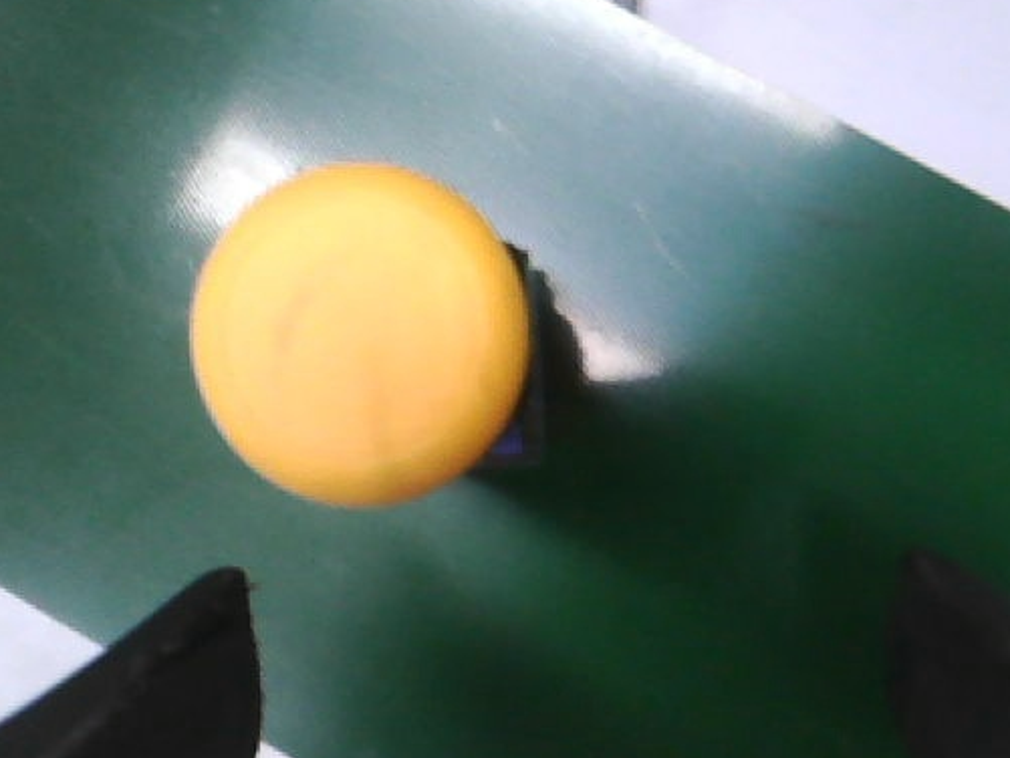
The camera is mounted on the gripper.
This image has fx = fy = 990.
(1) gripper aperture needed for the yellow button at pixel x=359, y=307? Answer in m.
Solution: 0.037 meters
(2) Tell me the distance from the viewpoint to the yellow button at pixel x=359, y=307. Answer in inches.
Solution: 4.2 inches
